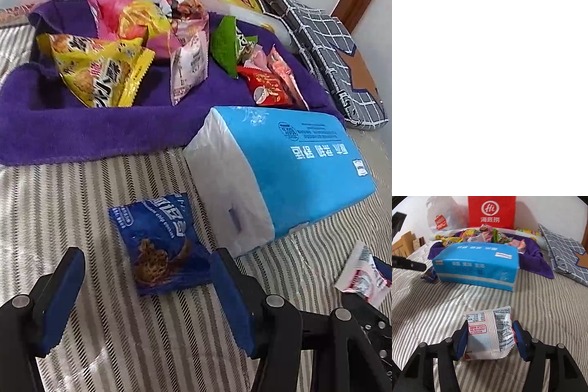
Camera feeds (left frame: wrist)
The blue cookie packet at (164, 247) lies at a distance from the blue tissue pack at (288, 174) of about 8.3 cm.
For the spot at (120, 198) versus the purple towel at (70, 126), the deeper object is the spot at (120, 198).
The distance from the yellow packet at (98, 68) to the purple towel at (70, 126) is 4.7 cm.
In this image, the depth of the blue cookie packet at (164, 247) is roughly 13.8 cm.
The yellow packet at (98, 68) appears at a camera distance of 14.2 cm.
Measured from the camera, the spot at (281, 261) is 18.0 cm away.
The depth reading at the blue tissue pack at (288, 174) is 13.7 cm.
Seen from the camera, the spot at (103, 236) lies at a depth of 14.2 cm.
